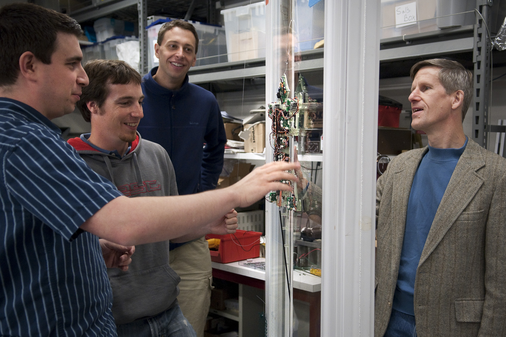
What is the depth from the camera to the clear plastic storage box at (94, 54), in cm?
312.1
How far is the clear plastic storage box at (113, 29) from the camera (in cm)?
311.9
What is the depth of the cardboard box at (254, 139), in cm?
223.4
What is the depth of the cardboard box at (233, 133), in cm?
245.1
